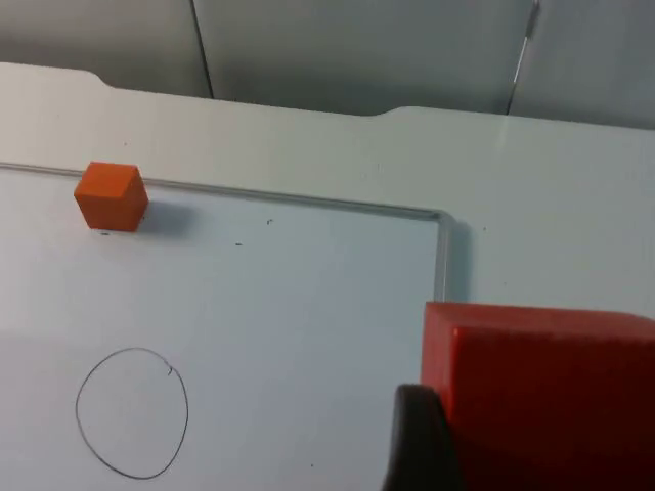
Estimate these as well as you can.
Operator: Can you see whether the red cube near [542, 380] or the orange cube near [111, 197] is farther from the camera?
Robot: orange cube
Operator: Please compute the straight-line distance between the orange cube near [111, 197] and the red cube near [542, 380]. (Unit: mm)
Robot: 566
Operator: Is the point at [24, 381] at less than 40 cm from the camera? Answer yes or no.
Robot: no
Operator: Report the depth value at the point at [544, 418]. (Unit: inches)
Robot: 4.1
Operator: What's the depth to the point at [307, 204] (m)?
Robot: 0.670
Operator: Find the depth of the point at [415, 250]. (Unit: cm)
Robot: 63.0
